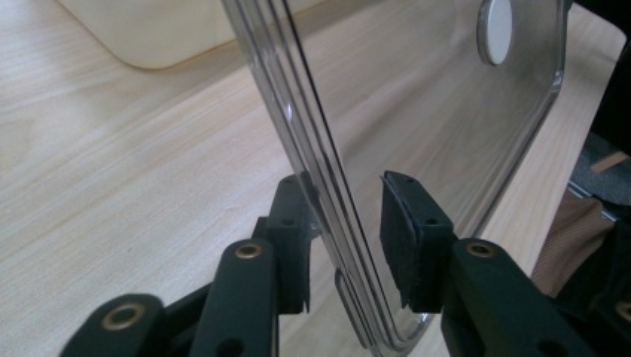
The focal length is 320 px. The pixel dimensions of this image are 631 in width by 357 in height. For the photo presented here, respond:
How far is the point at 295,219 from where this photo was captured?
0.254 feet

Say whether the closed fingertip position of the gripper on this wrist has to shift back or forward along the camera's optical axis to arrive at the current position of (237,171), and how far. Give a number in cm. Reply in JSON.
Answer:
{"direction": "forward", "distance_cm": 6.9}

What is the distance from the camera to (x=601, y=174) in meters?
1.287

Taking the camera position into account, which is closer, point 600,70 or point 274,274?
point 274,274

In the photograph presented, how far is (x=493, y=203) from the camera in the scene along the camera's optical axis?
21.4 centimetres

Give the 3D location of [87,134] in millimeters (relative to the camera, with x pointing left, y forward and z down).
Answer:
(124, 173, -24)

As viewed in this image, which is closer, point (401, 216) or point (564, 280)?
point (401, 216)

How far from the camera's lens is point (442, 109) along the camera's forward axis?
24.2cm

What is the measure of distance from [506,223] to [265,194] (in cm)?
15.2

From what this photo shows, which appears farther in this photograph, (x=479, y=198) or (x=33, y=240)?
(x=479, y=198)

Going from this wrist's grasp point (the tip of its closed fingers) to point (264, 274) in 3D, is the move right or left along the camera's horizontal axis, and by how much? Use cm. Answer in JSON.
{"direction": "left", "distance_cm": 1.9}

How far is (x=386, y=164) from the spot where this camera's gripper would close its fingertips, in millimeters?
97

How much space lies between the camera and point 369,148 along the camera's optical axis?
0.674 feet

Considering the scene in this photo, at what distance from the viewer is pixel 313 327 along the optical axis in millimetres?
149

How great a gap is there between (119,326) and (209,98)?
0.173 meters

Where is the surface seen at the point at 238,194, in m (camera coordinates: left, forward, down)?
(0.042, 0.176, 0.008)

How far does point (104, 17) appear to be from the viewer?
17.2cm

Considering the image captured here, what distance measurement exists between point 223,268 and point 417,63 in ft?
0.820

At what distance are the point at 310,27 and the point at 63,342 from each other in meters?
0.252

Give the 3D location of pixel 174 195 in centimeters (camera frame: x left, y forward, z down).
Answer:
(7.3, 16.7, 0.9)

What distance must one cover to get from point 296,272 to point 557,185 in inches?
9.39

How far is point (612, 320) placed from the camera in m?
0.055

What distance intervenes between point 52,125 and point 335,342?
0.603ft

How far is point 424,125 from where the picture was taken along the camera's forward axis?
229mm

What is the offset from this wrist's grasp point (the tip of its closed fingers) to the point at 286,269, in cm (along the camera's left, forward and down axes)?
(1.6, -3.9, 1.4)

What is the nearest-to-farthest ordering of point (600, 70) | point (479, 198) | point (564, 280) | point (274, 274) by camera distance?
point (274, 274) → point (479, 198) → point (564, 280) → point (600, 70)

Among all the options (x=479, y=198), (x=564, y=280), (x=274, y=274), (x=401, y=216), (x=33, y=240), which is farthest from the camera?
(x=564, y=280)
